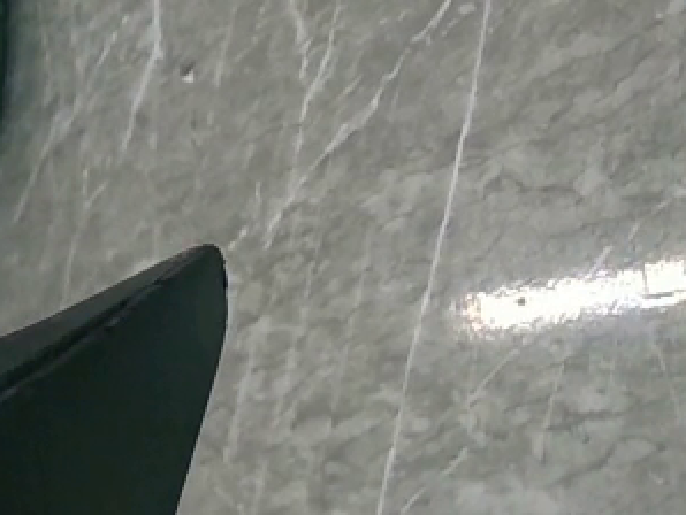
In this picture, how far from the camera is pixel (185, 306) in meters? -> 0.139 m.
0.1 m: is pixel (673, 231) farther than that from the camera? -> Yes.
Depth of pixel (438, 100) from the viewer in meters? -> 0.411 m.
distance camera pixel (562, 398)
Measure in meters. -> 0.354 m.
